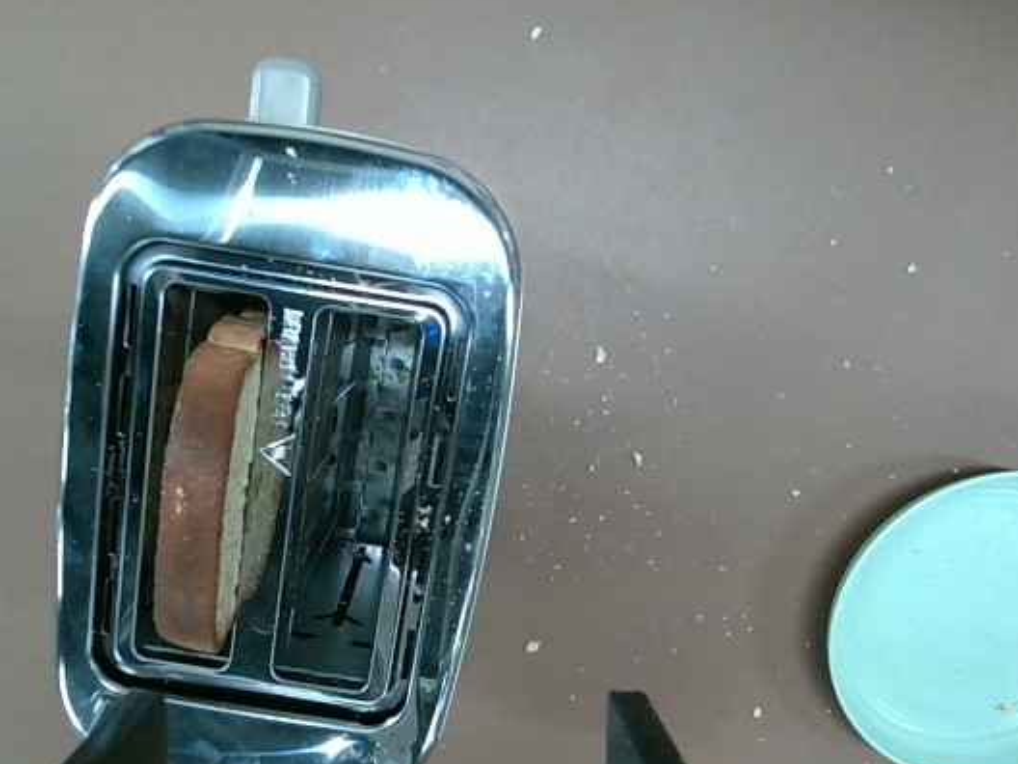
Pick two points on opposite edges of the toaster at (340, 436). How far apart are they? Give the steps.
Actual size ≈ 15.2 cm
Opposite edges: (66, 401), (502, 457)
Size in pixels = sqrt((502 - 66)^2 + (457 - 401)^2) = 440 px
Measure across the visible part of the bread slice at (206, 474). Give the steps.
Actual size ≈ 10.6 cm
Opposite edges: (188, 647), (223, 319)
Size in pixels = sqrt((223 - 188)^2 + (647 - 319)^2) = 330 px
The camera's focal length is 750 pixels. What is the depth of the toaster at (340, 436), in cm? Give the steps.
Distance from the camera = focal length * actual size / size in pixels = 750 * 15.2 / 440 = 25.9 cm
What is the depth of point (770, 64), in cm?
40.0
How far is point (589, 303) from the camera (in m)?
0.43
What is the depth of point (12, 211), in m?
0.42
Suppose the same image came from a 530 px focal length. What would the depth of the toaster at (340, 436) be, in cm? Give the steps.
Distance from the camera = focal length * actual size / size in pixels = 530 * 15.2 / 440 = 18.3 cm
